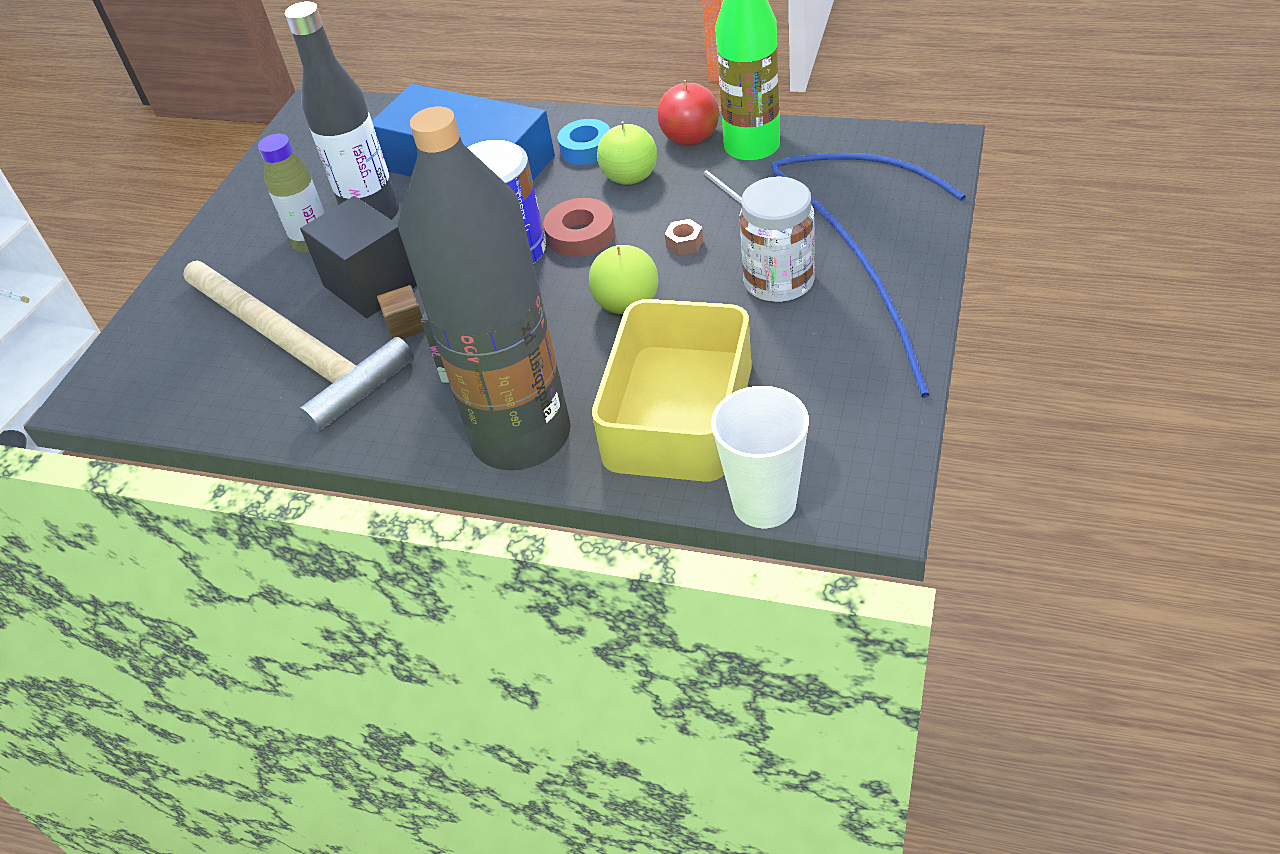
(1) Determine the distance from the nut at column 683, row 237 to the hammer at column 306, row 349. Roughly is fine. Don't use digits.
Solution: Thirty-seven centimetres.
(2) Estimate the distance between the camera and the point at column 200, row 178. Roughly is fine. Don't use digits.
Solution: Two hundred eighty-six centimetres.
(3) How far into the scene is the hammer at column 306, row 349, counting from the camera? Roughly is fine. Don't use digits.
Solution: One hundred eight centimetres.
(4) Give me the range from the camera to the nut at column 683, row 237. Roughly is fine. Don't use digits.
Solution: One hundred thirteen centimetres.
(5) What's the camera's distance to the bin at column 670, row 387? Roughly is fine. Don't use digits.
Solution: One hundred two centimetres.
